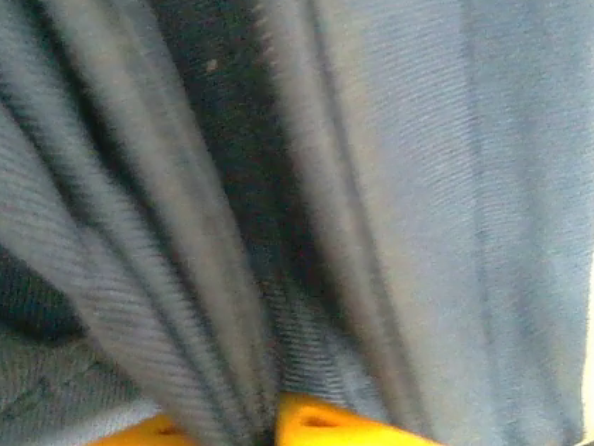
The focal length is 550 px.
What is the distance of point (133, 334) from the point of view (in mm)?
69

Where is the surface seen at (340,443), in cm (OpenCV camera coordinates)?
(0.6, 2.9, 7.3)

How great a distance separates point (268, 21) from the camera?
7.3 centimetres

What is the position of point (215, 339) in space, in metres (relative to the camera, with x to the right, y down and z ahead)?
(-0.012, 0.016, 0.077)

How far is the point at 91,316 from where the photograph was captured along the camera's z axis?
0.07 meters

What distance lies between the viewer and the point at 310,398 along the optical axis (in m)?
0.09

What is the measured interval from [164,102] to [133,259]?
0.02 metres

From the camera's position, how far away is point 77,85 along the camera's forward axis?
69 mm

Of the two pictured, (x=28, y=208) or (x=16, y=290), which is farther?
(x=16, y=290)

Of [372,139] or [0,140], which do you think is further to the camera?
[372,139]

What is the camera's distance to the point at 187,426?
0.07 metres

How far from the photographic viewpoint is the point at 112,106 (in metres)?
0.07

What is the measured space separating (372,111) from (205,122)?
0.03 meters

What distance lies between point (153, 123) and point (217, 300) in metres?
0.03

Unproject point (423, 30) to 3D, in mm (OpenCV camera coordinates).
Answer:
(19, -28, 83)

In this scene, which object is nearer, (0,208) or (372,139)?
(0,208)

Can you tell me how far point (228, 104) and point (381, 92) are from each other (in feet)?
0.07

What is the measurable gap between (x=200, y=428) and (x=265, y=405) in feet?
0.04

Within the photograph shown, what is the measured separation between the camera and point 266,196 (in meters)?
0.09

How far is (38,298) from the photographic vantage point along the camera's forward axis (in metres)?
0.09

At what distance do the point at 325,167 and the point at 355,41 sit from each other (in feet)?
0.06
